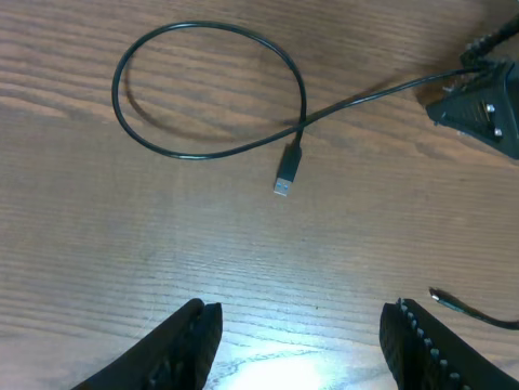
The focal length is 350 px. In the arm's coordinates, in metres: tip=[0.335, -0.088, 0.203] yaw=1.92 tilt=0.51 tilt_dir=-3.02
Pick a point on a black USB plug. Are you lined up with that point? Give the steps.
Black USB plug: at (290, 163)
Going straight down, the gripper lands at: (270, 242)
Gap right in the picture ~ 0.016 m
Gap up in the picture ~ 0.070 m
Picture right, in the arm's axes = (cos(yaw), sin(yaw)) = (cos(1.92), sin(1.92)) = (-0.342, 0.940)
Picture up, in the arm's axes = (-sin(yaw), cos(yaw)) = (-0.940, -0.342)
Move = gap right * picture right + gap up * picture up = 0.016 * (-0.342, 0.940) + 0.070 * (-0.940, -0.342) = (-0.071, -0.009) m
Goal = tip + move = (0.335, -0.088) + (-0.071, -0.009) = (0.264, -0.097) m
Distance to move = sqrt((-0.071)**2 + (-0.009)**2) = 0.072 m
Lined up (within 0.02 m)? 0.072 >= 0.02, so no
